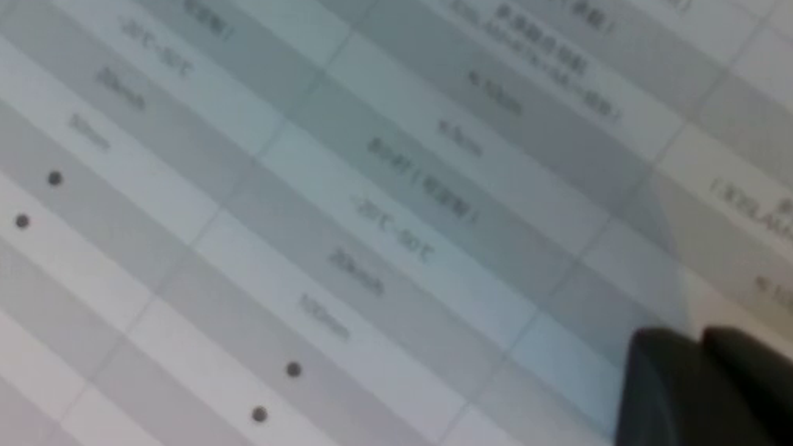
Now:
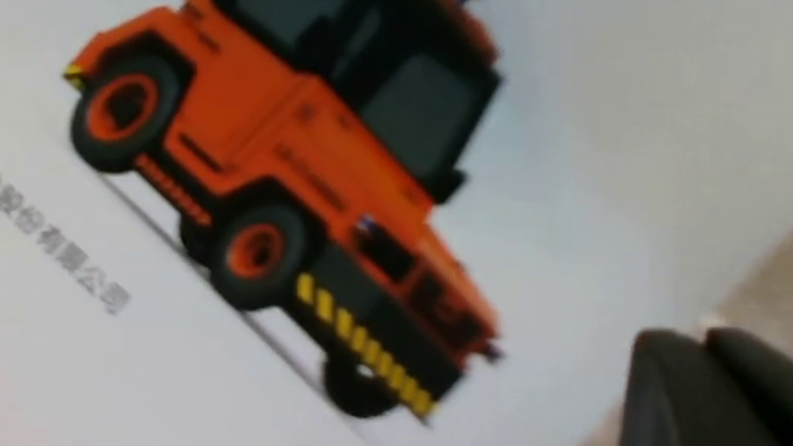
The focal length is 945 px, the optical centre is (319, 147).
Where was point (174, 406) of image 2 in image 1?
out of view
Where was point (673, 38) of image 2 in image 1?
out of view
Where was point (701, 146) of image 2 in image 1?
out of view
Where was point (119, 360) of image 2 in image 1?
out of view
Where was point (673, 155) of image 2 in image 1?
out of view
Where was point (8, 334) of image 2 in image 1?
out of view
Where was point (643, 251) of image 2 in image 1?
out of view
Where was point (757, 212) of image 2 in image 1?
out of view
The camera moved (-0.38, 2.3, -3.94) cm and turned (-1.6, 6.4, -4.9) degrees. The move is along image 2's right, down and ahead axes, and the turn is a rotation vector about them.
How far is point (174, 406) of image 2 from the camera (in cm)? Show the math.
Match in image 1: out of view, so can't triangulate
Estimated depth ≈ 17.1 cm
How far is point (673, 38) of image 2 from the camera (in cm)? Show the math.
Match in image 1: out of view, so can't triangulate
Estimated depth ≈ 16.6 cm
